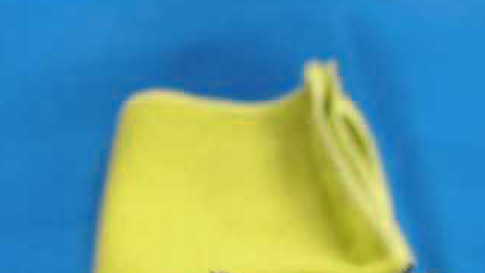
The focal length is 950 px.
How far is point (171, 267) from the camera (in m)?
0.416
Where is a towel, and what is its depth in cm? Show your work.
Pixel: (241, 206)
Edge pixels: (99, 217), (383, 182)
Size in pixels = √((383 - 99)² + (217 - 182)²) = 286 px
Real size ≈ 13.3 cm
Depth = focal length · real size / size in pixels = 950 · 13.3 / 286 = 44.2 cm
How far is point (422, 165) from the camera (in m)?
0.469
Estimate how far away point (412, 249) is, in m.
0.435
